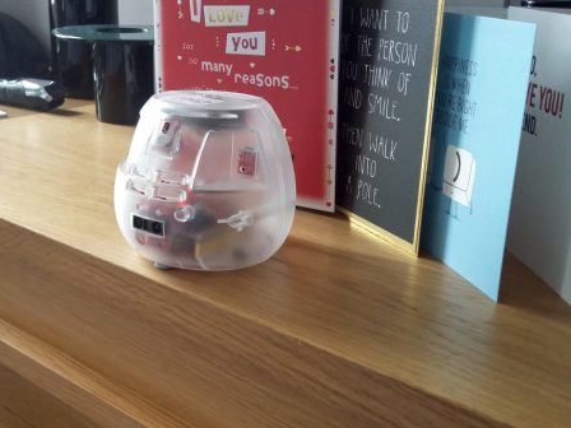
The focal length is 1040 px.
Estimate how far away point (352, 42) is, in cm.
80.4
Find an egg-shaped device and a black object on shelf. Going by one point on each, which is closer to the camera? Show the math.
Egg-shaped device: at (207, 181), depth ≈ 72.0 cm
Black object on shelf: at (117, 68), depth ≈ 109.8 cm
Compare the depths: 72.0 < 109.8
Answer: egg-shaped device
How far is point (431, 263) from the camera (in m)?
0.745
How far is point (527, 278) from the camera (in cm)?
72.6
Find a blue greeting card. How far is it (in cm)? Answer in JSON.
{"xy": [476, 144], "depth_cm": 69.7}
